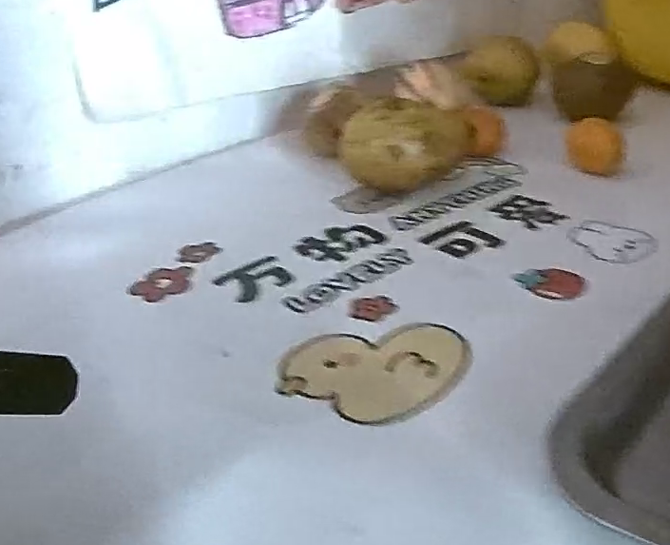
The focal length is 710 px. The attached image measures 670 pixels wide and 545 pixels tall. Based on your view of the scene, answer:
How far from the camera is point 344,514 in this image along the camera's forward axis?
0.203 metres

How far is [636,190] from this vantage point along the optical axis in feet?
1.247

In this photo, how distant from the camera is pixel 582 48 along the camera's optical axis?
0.537m

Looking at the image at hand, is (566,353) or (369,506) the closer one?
(369,506)

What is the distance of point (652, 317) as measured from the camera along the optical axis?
254mm

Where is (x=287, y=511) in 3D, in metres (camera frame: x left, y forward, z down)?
(0.016, 0.207, 0.071)

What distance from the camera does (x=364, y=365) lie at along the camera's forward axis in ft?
0.870

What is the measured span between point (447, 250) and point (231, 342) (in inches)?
4.44

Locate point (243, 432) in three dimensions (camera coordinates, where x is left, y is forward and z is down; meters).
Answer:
(0.032, 0.240, 0.054)

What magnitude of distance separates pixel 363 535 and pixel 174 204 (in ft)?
0.882

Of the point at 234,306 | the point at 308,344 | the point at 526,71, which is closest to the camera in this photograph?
the point at 308,344

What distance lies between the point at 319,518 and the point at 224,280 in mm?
156

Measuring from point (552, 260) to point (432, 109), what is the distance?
11.3 centimetres

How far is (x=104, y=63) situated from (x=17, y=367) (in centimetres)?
26.7

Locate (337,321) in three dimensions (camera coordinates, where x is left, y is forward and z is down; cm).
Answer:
(-0.1, 29.3, 2.0)

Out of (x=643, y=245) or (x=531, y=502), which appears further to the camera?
(x=643, y=245)

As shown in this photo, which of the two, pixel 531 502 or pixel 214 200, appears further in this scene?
pixel 214 200

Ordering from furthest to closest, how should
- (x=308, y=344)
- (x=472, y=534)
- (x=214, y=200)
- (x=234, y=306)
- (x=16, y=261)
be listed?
1. (x=214, y=200)
2. (x=16, y=261)
3. (x=234, y=306)
4. (x=308, y=344)
5. (x=472, y=534)

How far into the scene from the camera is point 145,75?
0.422 meters

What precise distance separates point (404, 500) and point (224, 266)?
0.173 m

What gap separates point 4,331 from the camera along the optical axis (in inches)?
12.53

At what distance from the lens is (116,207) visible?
42.1cm

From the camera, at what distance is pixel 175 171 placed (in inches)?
18.08
